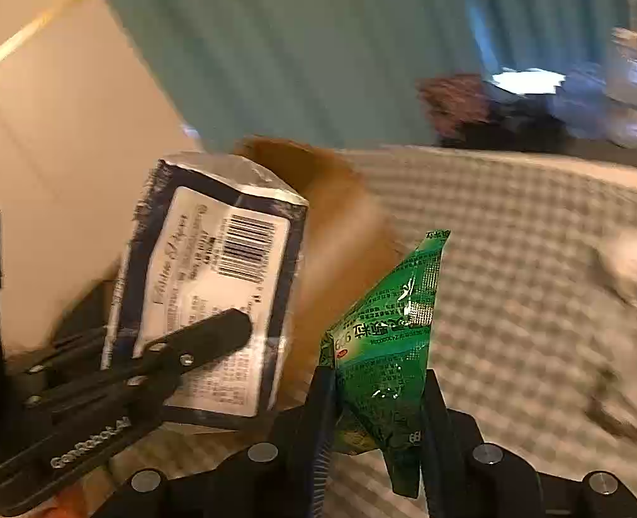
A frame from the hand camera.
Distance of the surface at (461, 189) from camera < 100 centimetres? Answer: yes
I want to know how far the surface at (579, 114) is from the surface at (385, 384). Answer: roughly 155.8 centimetres
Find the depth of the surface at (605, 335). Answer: roughly 24.4 centimetres
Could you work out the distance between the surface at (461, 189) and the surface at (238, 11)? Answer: roughly 83.7 centimetres
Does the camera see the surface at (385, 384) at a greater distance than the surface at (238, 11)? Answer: no
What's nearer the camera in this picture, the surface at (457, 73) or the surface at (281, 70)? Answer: the surface at (281, 70)
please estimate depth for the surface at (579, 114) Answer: roughly 116.8 centimetres
